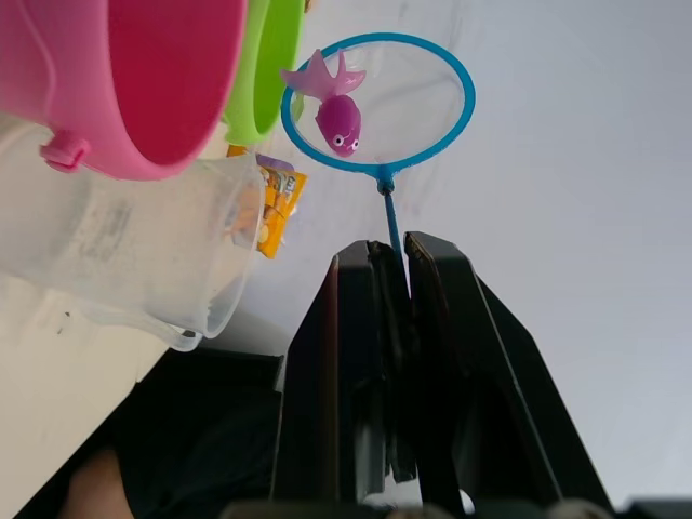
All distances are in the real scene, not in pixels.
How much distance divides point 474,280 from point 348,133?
0.101m

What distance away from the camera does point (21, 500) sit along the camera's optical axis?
1.058ft

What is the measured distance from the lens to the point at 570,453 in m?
0.060

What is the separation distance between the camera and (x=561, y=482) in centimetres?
5.7

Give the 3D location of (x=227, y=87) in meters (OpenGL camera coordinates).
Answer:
(-0.054, 0.077, -0.192)

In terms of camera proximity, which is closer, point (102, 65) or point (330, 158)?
point (102, 65)

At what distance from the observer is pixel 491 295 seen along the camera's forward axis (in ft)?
0.226

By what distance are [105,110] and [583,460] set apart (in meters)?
0.135

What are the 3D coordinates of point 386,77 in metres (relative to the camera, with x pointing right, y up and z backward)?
(0.017, 0.075, -0.176)

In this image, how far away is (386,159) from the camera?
0.160 metres

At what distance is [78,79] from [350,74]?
3.23 inches

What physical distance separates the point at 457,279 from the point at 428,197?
2.387 feet

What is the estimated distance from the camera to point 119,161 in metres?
0.135

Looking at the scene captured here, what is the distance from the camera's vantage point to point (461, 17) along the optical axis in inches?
28.33

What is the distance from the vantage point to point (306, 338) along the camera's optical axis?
67 millimetres

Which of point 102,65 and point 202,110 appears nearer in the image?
point 102,65

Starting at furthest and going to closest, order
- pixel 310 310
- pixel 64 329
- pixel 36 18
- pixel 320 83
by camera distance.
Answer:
pixel 64 329 > pixel 320 83 > pixel 36 18 > pixel 310 310

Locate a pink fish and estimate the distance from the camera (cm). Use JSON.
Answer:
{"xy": [336, 108], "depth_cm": 15.2}
